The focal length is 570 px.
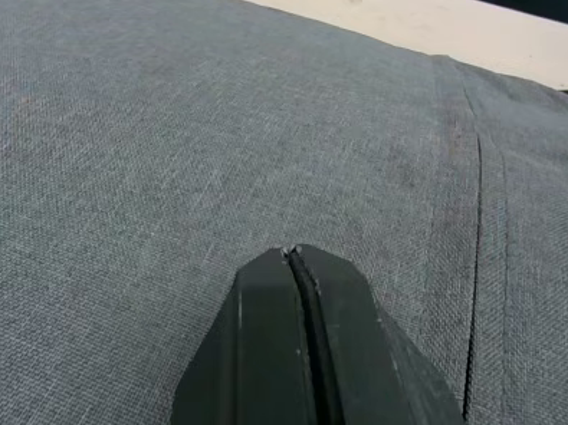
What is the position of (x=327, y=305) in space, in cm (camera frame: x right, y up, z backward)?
(0.5, -1.2, -7.1)

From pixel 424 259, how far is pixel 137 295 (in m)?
0.06

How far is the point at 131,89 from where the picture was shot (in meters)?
0.16

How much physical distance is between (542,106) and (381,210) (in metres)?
0.14

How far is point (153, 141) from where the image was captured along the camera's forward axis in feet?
0.46

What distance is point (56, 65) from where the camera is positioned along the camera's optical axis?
0.16 metres

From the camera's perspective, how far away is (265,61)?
0.20m

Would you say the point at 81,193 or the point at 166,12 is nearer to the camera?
the point at 81,193

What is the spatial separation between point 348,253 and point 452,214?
1.48 inches

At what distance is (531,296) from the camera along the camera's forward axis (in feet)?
0.39

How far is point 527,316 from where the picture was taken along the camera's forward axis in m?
0.11

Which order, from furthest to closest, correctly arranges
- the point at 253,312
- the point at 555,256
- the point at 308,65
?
1. the point at 308,65
2. the point at 555,256
3. the point at 253,312

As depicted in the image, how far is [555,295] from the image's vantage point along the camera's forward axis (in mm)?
121

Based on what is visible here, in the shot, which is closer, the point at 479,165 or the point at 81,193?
the point at 81,193

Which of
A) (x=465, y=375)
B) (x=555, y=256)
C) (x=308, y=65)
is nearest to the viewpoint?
(x=465, y=375)

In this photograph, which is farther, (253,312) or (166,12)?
(166,12)

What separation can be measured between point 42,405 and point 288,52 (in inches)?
6.13

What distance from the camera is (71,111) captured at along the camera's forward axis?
142 millimetres

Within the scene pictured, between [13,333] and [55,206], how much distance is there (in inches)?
1.27

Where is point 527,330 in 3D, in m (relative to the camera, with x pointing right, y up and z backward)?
(0.046, -0.022, -0.110)

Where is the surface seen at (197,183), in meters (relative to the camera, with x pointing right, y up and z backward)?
(-0.020, 0.007, -0.127)

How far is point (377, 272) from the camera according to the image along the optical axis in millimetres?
113

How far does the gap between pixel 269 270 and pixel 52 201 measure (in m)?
0.06
